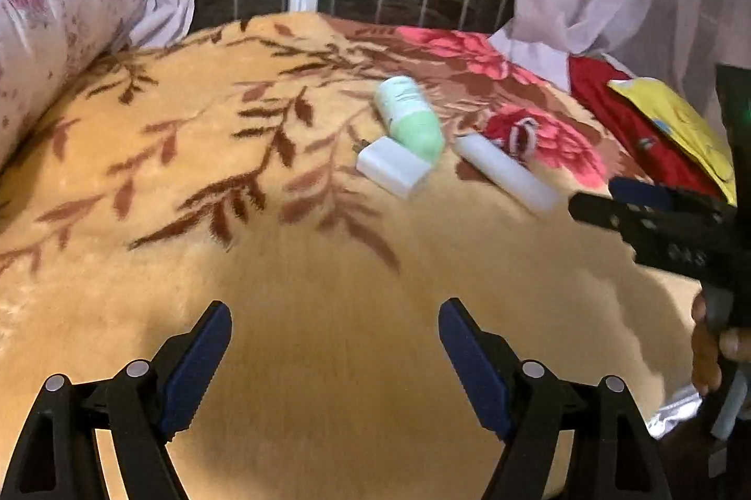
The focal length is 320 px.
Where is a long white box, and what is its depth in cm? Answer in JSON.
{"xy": [507, 172], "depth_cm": 27.1}
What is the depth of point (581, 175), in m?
0.322
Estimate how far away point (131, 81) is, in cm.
33.8
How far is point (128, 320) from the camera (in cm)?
12.9
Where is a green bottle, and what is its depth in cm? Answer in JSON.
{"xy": [410, 117], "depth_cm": 26.2}
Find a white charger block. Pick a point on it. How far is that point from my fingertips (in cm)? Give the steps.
Where the fingertips would meet: at (336, 307), depth ≈ 13.1 cm
White charger block: at (390, 167), depth ≈ 24.6 cm
Forward = object depth - fingertip depth = 24.6 - 13.1 = 11.5 cm
Right of the fingertips ≈ 4.2 cm
Down from the fingertips ≈ -7.9 cm
Straight-line distance = √(forward² + right² + down²) = √(11.5² + 4.2² + (-7.9)²) = 14.6 cm
